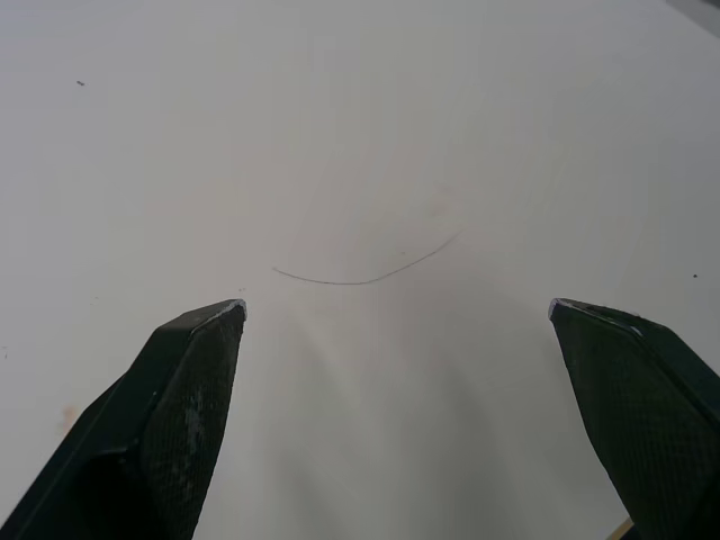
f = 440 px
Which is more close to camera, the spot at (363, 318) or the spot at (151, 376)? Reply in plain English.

Of the spot at (363, 318) and the spot at (151, 376), the shallower in depth is the spot at (151, 376).

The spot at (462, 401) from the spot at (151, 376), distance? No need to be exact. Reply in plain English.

Measured point to point, the spot at (462, 401) and the spot at (151, 376) are 0.08 meters apart.

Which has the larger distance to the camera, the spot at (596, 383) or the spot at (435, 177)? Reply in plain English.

Of the spot at (596, 383) and the spot at (435, 177), the camera is farther from the spot at (435, 177).

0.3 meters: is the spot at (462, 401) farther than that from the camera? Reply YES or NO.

NO

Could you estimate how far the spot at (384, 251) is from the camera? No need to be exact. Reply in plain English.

From the viewpoint of this photo, the spot at (384, 251) is 0.14 meters away.

